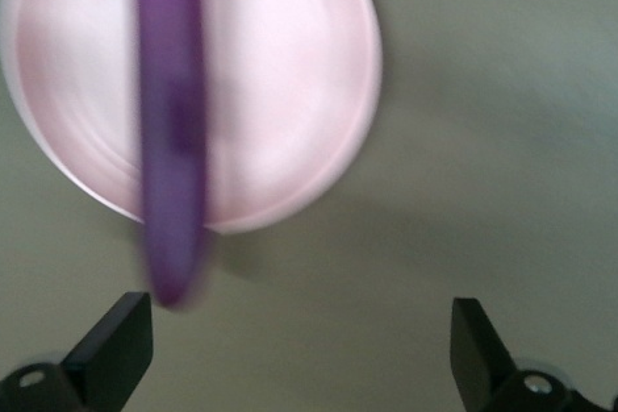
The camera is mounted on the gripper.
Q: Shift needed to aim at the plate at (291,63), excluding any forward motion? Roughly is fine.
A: 0.01 m to the left and 0.09 m up
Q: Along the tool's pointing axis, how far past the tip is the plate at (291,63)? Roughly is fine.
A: 0.13 m
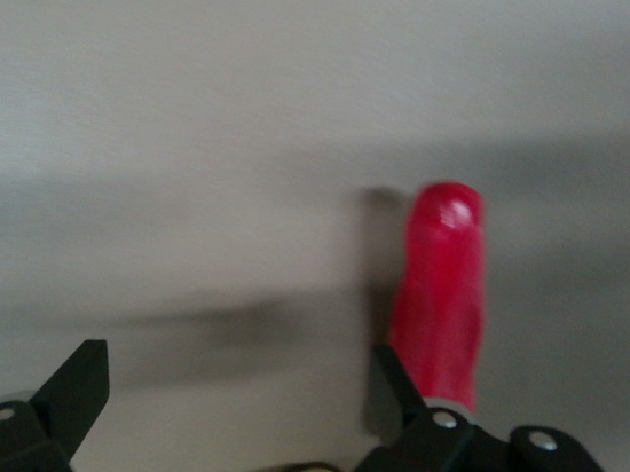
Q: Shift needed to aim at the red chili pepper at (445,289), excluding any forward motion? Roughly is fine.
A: 0.08 m to the right and 0.02 m up
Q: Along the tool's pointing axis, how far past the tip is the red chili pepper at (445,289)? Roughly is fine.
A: 0.02 m
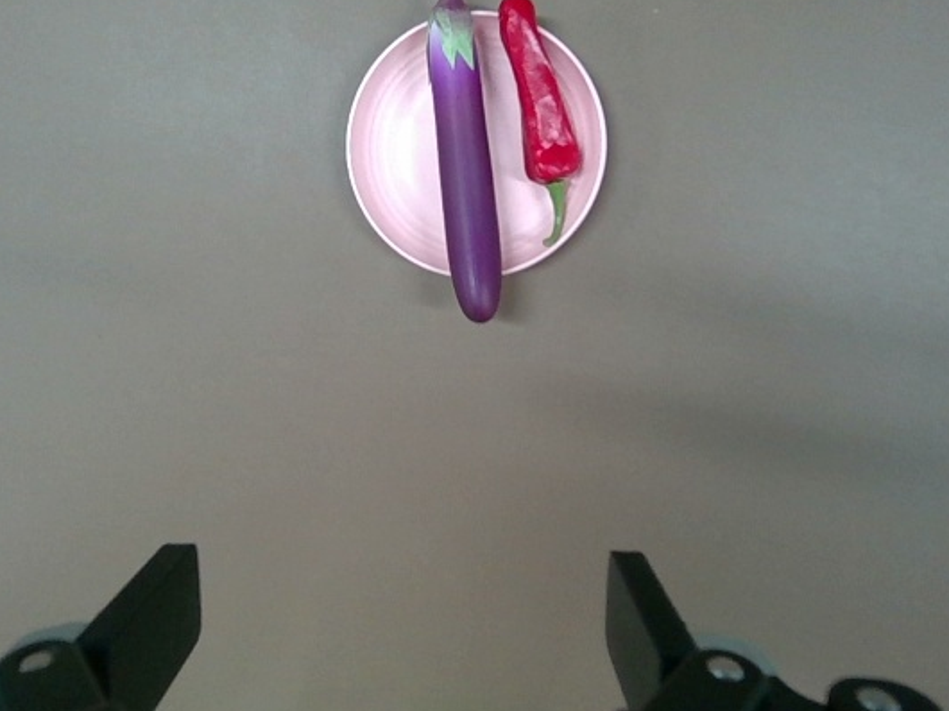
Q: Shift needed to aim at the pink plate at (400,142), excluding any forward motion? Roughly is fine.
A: 0.03 m to the left and 0.18 m up
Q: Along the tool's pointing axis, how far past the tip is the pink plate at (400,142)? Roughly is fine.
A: 0.41 m
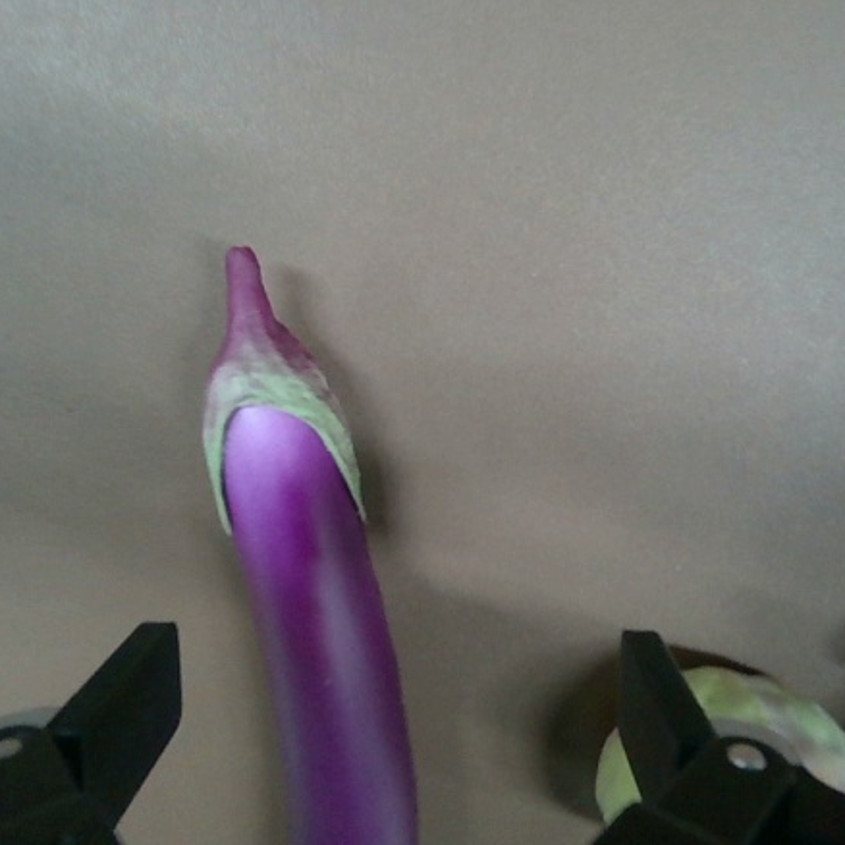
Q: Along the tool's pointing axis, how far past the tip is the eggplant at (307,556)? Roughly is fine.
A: 0.03 m
